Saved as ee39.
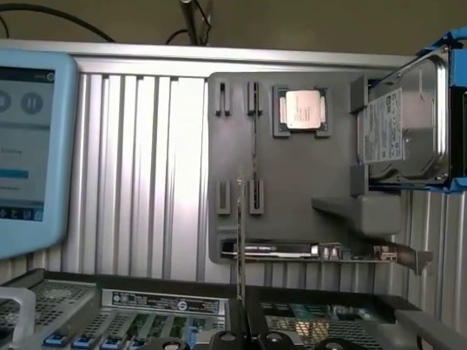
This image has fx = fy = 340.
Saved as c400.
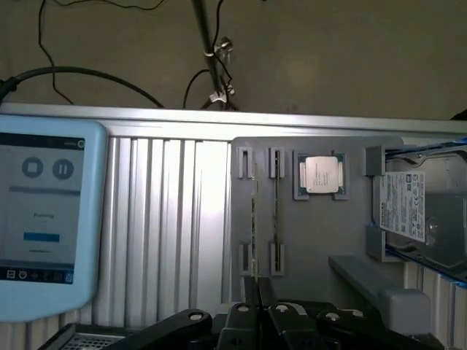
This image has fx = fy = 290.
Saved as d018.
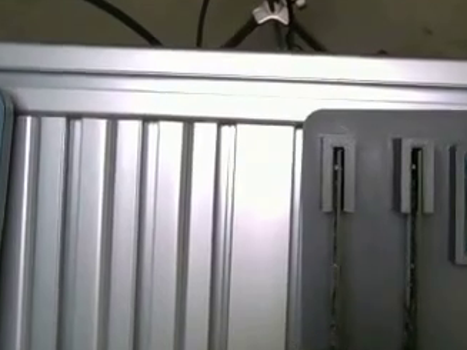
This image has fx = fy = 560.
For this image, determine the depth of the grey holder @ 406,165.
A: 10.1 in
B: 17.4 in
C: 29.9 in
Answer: A
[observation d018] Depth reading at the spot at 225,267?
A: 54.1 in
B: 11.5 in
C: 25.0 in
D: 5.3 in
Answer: B
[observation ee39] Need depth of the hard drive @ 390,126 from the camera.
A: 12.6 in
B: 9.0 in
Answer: A
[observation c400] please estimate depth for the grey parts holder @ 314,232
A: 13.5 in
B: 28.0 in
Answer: A
